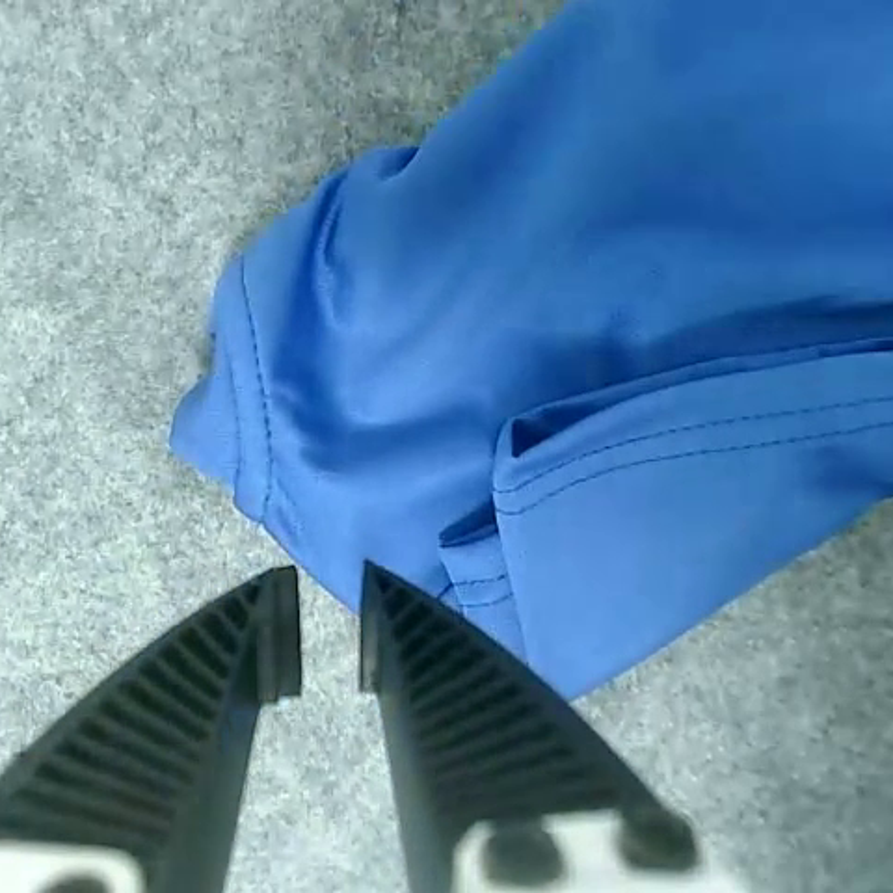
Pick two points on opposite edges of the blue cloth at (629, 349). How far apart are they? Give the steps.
Physical size ≈ 13.4 cm
Edge pixels: (477, 90), (763, 576)
Size in the image = √((763 - 477)² + (576 - 90)²) = 564 px
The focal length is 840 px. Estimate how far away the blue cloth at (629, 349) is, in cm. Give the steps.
Distance = focal length × physical size / size in the image = 840 × 13.4 / 564 = 20.0 cm
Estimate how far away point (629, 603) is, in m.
0.209
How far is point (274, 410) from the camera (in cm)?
19.0
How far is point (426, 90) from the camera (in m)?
0.191
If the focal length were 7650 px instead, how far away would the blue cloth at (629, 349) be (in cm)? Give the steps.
Distance = focal length × physical size / size in the image = 7650 × 13.4 / 564 = 181.8 cm
